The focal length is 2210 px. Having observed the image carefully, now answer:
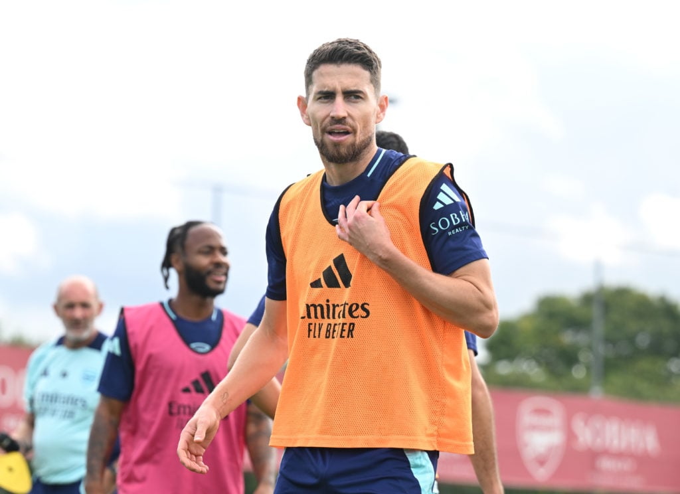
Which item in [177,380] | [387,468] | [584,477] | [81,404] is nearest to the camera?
[387,468]

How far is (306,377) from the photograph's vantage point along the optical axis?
21.5ft

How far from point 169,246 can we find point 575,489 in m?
23.9

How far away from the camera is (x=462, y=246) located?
624cm

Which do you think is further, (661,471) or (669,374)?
(669,374)

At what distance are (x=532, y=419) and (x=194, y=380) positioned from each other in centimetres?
2357

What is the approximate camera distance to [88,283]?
15680 mm

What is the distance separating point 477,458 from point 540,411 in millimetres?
25568

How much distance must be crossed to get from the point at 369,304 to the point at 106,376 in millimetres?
4748

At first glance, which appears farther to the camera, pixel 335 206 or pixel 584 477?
pixel 584 477

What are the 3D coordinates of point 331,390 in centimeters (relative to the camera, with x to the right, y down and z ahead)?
(-2, 41, 635)

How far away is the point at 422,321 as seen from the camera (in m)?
6.29

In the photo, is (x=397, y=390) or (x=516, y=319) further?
(x=516, y=319)

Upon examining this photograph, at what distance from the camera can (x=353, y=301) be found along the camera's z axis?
6.39m

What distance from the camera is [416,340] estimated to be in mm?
6285

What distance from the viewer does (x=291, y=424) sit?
6.54 m

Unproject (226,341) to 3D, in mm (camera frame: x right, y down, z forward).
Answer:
(-566, 470, 10984)

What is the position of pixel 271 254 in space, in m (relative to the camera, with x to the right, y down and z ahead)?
(-0.23, 0.03, 7.26)

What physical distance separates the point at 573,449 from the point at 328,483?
94.7 ft

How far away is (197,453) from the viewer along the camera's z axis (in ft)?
21.7

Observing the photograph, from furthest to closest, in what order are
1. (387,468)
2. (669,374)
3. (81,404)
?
(669,374) → (81,404) → (387,468)

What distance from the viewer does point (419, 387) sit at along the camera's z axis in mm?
6242

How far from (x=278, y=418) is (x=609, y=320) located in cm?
3870
